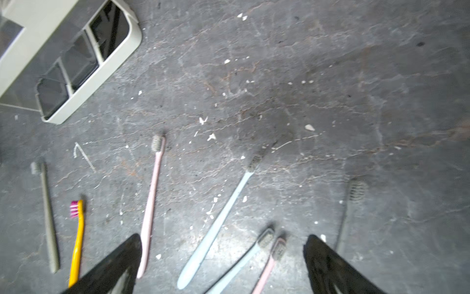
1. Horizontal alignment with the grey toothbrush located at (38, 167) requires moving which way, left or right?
Left, that's it.
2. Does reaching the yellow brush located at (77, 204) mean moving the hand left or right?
My answer: left.
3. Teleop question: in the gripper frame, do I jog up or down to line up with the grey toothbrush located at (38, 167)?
Shift down.
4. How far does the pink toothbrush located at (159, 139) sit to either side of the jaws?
4 in to the left or so.
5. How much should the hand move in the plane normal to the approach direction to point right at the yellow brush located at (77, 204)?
Go 9 in to the left and 4 in down.
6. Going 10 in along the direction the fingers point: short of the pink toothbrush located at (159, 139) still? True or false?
False
